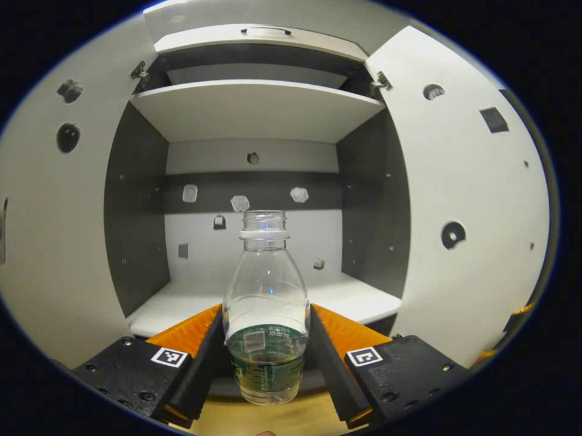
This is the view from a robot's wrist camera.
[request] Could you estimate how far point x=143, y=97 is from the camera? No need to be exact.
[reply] 8 inches
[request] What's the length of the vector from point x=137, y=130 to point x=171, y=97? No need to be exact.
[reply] 4 inches
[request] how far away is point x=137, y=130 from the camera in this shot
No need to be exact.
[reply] 10 inches
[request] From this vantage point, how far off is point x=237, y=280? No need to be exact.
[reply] 5 inches
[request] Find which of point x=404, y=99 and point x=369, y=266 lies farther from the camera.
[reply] point x=369, y=266
